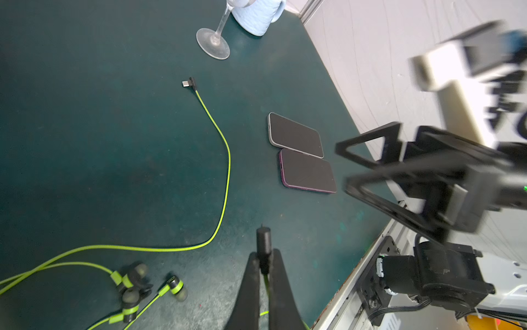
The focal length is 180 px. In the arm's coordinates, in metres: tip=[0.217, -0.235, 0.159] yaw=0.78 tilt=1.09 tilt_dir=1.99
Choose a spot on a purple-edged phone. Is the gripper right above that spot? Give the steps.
Purple-edged phone: pixel (306, 171)
Going straight down, the gripper lands at: (184, 266)
Gap right in the picture: about 0.212 m
Gap up in the picture: about 0.163 m
Picture right, in the arm's axes = (cos(yaw), sin(yaw)) = (cos(0.78), sin(0.78)) = (0.711, 0.703)
Picture up, in the arm's axes = (-sin(yaw), cos(yaw)) = (-0.703, 0.711)
Move = gap right * picture right + gap up * picture up = 0.212 * (0.711, 0.703) + 0.163 * (-0.703, 0.711) = (0.036, 0.265) m
Goal = tip + move = (0.217, -0.235) + (0.036, 0.265) = (0.253, 0.030) m
Length of the move = sqrt(0.036^2 + 0.265^2) = 0.267 m
Lined up (within 0.02 m)? 0.267 >= 0.02, so no
